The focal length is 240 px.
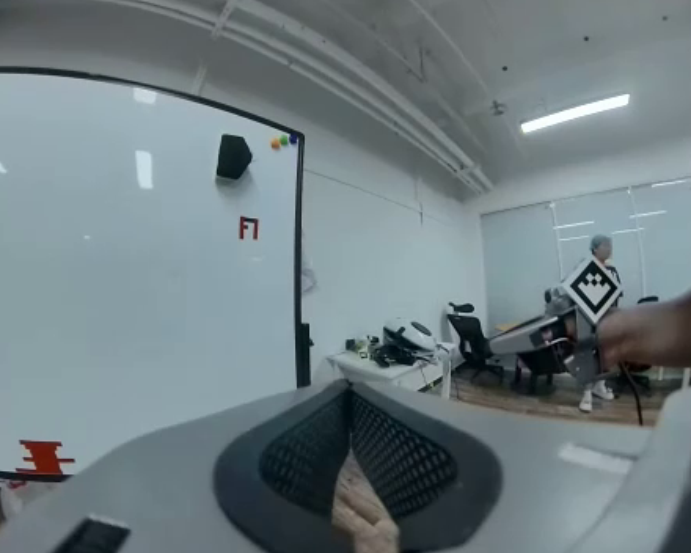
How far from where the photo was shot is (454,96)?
7.956ft

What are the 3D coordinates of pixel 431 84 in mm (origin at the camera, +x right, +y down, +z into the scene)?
(960, -2115, 2084)

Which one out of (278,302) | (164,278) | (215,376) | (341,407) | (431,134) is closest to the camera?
(341,407)

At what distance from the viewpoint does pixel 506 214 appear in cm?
309.3

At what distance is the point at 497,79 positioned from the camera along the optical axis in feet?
6.95

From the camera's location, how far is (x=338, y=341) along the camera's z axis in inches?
72.96

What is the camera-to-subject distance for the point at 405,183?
8.649 feet

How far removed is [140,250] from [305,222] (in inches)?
54.75

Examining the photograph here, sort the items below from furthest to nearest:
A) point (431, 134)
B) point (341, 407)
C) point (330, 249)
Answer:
point (431, 134), point (330, 249), point (341, 407)

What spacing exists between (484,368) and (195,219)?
3.53 m

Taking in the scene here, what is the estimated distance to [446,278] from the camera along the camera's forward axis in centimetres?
303.3

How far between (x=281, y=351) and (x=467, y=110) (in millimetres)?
3461

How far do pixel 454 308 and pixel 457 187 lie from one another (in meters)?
2.07

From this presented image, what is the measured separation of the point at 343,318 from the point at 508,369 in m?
2.65

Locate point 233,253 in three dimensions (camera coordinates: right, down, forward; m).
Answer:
(-0.267, -0.053, 0.529)

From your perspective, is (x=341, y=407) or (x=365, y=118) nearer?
(x=341, y=407)

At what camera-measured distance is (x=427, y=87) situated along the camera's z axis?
6.410 feet

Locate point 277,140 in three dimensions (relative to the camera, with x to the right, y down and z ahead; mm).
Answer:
(-197, -393, 610)

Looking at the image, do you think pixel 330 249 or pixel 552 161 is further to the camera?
pixel 552 161

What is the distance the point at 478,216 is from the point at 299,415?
13.392 ft

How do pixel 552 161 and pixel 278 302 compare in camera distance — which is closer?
pixel 278 302

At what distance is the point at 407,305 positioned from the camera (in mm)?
2450

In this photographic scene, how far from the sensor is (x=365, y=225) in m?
2.14
